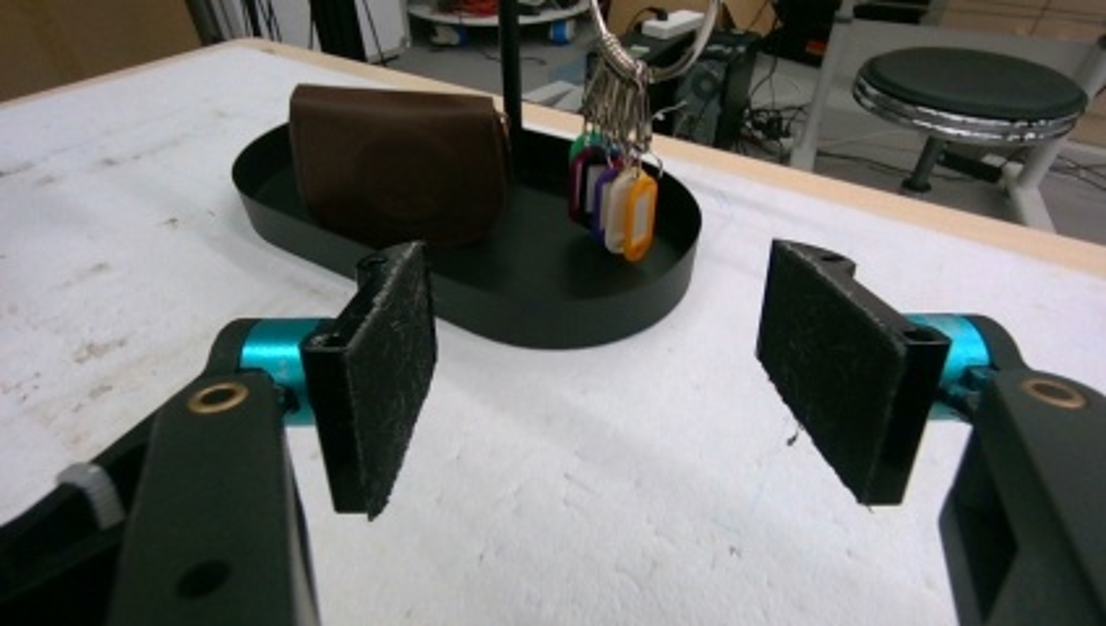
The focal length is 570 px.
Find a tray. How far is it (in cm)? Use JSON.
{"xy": [603, 303], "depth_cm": 24.7}
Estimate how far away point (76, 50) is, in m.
1.506
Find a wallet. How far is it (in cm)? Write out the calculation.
Location: (400, 160)
Endpoints: (296, 166), (509, 166)
Apparent size = 509 - 296 = 213 px
Actual size ≈ 10.7 cm
Distance = focal length * actual size / apparent size = 570 * 10.7 / 213 = 28.6 cm
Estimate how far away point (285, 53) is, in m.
0.623
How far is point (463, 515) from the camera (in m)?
0.202
